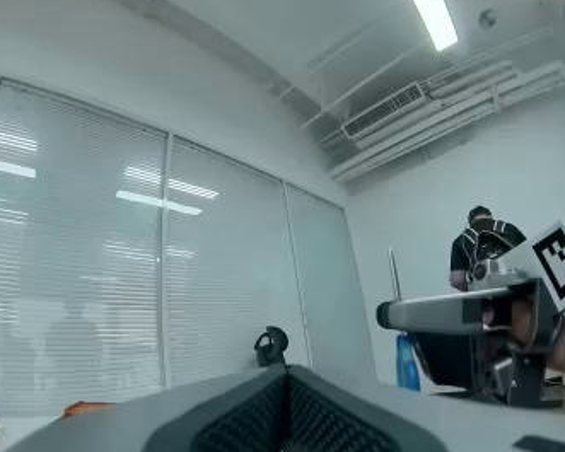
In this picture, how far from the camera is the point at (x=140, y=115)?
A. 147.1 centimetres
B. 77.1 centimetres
A.
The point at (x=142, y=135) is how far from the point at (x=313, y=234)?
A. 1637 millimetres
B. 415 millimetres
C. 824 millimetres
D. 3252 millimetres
A.
